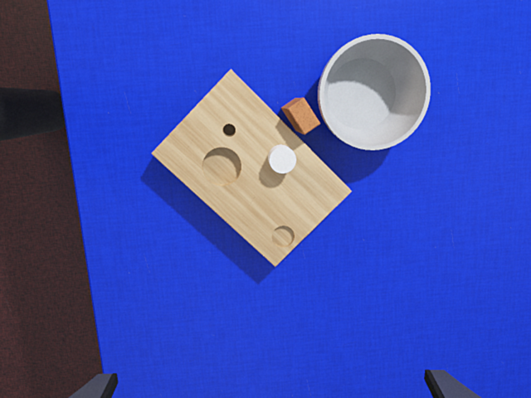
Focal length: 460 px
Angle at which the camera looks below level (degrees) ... 77°
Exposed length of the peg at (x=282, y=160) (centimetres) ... 2 cm
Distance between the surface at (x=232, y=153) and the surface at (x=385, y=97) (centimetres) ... 16 cm
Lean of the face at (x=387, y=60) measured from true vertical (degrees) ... 28°
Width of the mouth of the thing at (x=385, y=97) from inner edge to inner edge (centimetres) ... 9 cm
